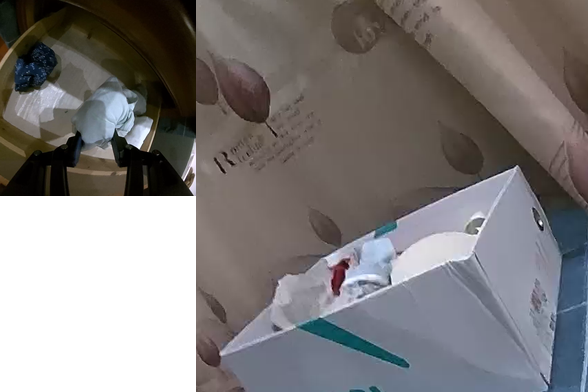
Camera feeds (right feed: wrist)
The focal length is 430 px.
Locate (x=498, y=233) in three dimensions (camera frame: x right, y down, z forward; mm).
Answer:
(74, 26, 291)

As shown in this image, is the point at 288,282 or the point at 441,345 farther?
the point at 288,282

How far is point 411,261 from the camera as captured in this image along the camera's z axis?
371 mm

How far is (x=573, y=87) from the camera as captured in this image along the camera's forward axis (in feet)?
1.56

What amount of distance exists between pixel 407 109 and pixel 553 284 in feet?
1.09

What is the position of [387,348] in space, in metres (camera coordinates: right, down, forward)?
(-0.004, 0.105, 0.281)

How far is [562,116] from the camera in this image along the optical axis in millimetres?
390

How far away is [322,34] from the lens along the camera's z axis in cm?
58.0

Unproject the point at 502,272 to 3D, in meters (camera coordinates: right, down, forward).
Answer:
(0.073, 0.049, 0.268)

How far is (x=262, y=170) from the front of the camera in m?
0.73

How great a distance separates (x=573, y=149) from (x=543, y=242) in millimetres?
96

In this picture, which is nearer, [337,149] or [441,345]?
[441,345]

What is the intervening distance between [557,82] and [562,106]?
0.335 feet

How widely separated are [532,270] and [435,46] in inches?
9.56

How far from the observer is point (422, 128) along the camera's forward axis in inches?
23.59

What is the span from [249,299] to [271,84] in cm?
41.5

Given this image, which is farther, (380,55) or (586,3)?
(380,55)

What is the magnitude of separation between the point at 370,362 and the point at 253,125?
52.4cm

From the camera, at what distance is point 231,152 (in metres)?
0.74

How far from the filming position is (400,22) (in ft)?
1.39

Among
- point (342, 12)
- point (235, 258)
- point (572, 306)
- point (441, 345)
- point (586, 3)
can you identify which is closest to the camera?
point (441, 345)

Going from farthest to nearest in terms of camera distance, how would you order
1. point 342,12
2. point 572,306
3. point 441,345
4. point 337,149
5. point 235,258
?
point 235,258 → point 337,149 → point 342,12 → point 572,306 → point 441,345

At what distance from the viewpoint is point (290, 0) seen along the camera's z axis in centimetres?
57.2
